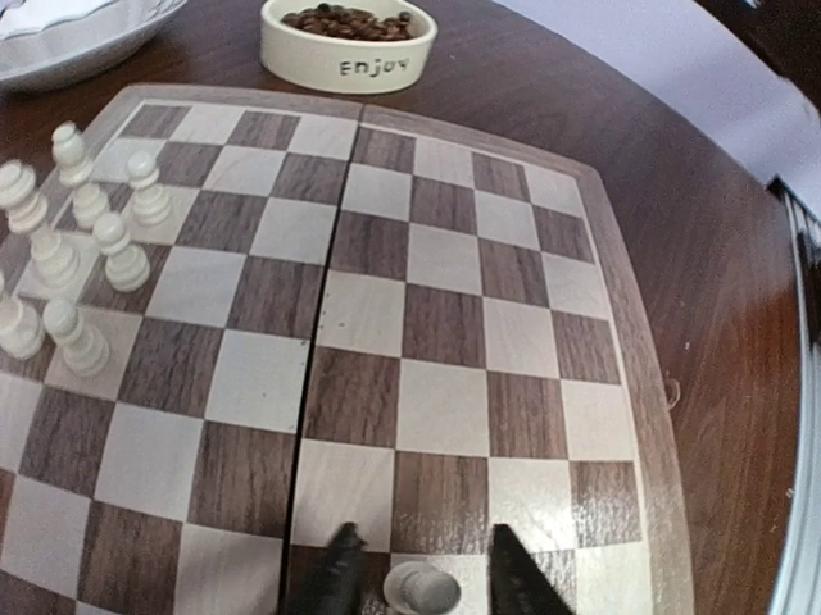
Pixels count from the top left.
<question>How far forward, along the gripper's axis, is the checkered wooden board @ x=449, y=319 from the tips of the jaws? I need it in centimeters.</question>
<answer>Only counting the approach direction, the checkered wooden board @ x=449, y=319 is forward of the fingertip plane by 7.6 cm.</answer>
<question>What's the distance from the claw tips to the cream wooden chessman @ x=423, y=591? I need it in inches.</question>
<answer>The straight-line distance between the gripper tips and the cream wooden chessman @ x=423, y=591 is 0.5 in.</answer>
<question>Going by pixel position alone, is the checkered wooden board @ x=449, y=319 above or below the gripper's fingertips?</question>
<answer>In the picture, the checkered wooden board @ x=449, y=319 is above the gripper's fingertips.</answer>
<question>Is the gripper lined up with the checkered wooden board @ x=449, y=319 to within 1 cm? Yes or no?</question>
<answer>no</answer>
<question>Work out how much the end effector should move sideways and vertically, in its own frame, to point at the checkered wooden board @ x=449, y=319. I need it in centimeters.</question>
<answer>To center the checkered wooden board @ x=449, y=319 on the tool axis, the gripper moves 0.8 cm to the right and 2.4 cm up.</answer>
